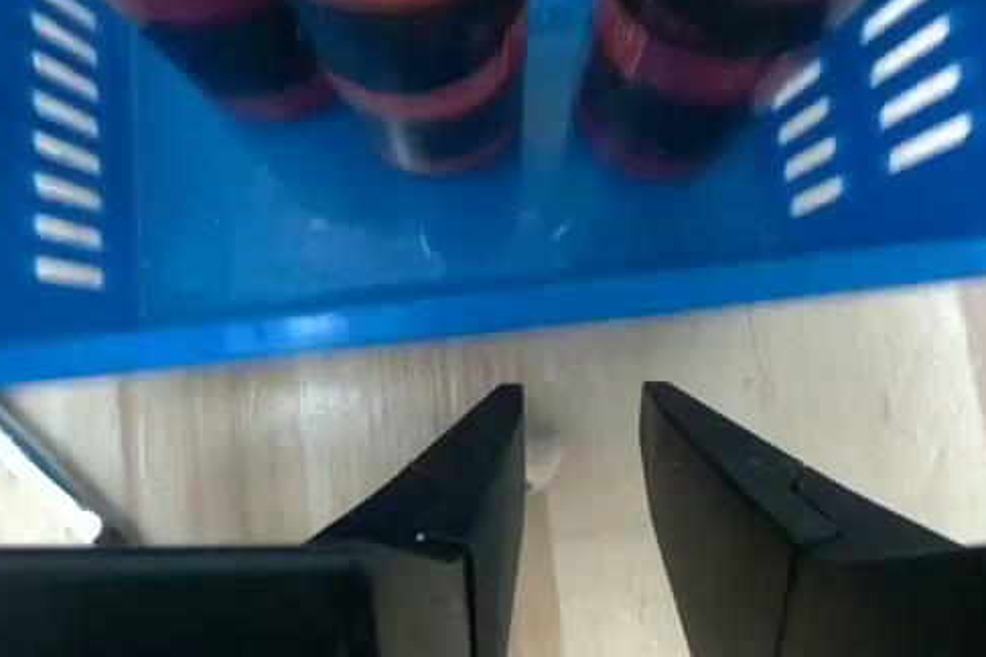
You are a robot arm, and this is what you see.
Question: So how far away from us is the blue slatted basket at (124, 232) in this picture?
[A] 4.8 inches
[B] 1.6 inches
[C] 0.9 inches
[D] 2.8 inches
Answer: [A]

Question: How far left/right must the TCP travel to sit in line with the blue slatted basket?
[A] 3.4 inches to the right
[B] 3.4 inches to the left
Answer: [B]

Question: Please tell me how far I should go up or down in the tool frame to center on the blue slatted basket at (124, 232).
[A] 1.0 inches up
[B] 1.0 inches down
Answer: [A]

